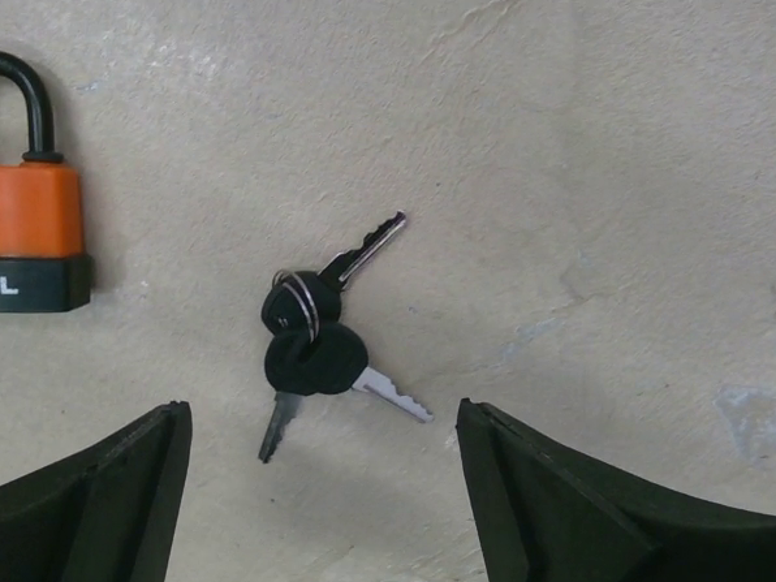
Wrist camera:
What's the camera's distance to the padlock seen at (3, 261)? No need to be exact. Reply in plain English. It's about 156 mm away.
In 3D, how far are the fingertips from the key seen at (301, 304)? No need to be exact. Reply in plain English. I'd put it at 32 mm.
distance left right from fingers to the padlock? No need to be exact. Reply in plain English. About 90 mm left, I think.
